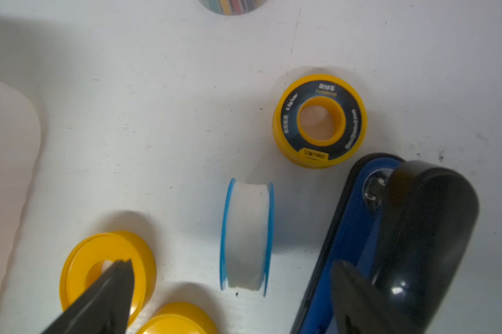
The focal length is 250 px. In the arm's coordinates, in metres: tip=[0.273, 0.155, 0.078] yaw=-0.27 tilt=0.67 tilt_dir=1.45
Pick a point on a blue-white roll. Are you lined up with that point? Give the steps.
Blue-white roll: pixel (247, 235)
Spot straight below the gripper: (232, 259)
Gap right in the picture ~ 0.007 m
Gap up in the picture ~ 0.009 m
Picture right, in the arm's axes = (cos(yaw), sin(yaw)) = (cos(-0.27), sin(-0.27)) = (0.964, -0.267)
Picture up, in the arm's axes = (-sin(yaw), cos(yaw)) = (0.267, 0.964)
Move = gap right * picture right + gap up * picture up = 0.007 * (0.964, -0.267) + 0.009 * (0.267, 0.964) = (0.009, 0.007) m
Goal = tip + move = (0.273, 0.155) + (0.009, 0.007) = (0.282, 0.162) m
Length of the move = sqrt(0.009**2 + 0.007**2) = 0.011 m
Lined up (within 0.02 m)? 0.011 < 0.02, so yes
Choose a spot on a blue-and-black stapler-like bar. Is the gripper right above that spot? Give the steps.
Blue-and-black stapler-like bar: pixel (323, 297)
Spot straight below the gripper: (232, 259)
Gap right in the picture ~ 0.048 m
Gap up in the picture ~ -0.028 m
Picture right, in the arm's axes = (cos(yaw), sin(yaw)) = (cos(-0.27), sin(-0.27)) = (0.964, -0.267)
Picture up, in the arm's axes = (-sin(yaw), cos(yaw)) = (0.267, 0.964)
Move = gap right * picture right + gap up * picture up = 0.048 * (0.964, -0.267) + (-0.028) * (0.267, 0.964) = (0.039, -0.040) m
Goal = tip + move = (0.273, 0.155) + (0.039, -0.040) = (0.312, 0.115) m
Length of the move = sqrt(0.039**2 + (-0.040)**2) = 0.056 m
Lined up (within 0.02 m)? 0.056 >= 0.02, so no
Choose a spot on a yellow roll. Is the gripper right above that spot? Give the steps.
Yellow roll: pixel (83, 269)
Spot straight below the gripper: (232, 259)
Gap right in the picture ~ -0.097 m
Gap up in the picture ~ -0.018 m
Picture right, in the arm's axes = (cos(yaw), sin(yaw)) = (cos(-0.27), sin(-0.27)) = (0.964, -0.267)
Picture up, in the arm's axes = (-sin(yaw), cos(yaw)) = (0.267, 0.964)
Move = gap right * picture right + gap up * picture up = -0.097 * (0.964, -0.267) + (-0.018) * (0.267, 0.964) = (-0.098, 0.009) m
Goal = tip + move = (0.273, 0.155) + (-0.098, 0.009) = (0.175, 0.164) m
Length of the move = sqrt((-0.098)**2 + 0.009**2) = 0.098 m
Lined up (within 0.02 m)? 0.098 >= 0.02, so no
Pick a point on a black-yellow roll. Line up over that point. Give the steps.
Black-yellow roll: pixel (319, 120)
Spot straight below the gripper: (232, 259)
Gap right in the picture ~ 0.054 m
Gap up in the picture ~ 0.071 m
Picture right, in the arm's axes = (cos(yaw), sin(yaw)) = (cos(-0.27), sin(-0.27)) = (0.964, -0.267)
Picture up, in the arm's axes = (-sin(yaw), cos(yaw)) = (0.267, 0.964)
Move = gap right * picture right + gap up * picture up = 0.054 * (0.964, -0.267) + 0.071 * (0.267, 0.964) = (0.071, 0.054) m
Goal = tip + move = (0.273, 0.155) + (0.071, 0.054) = (0.344, 0.209) m
Length of the move = sqrt(0.071**2 + 0.054**2) = 0.089 m
Lined up before the move (within 0.02 m)? 0.089 >= 0.02, so no
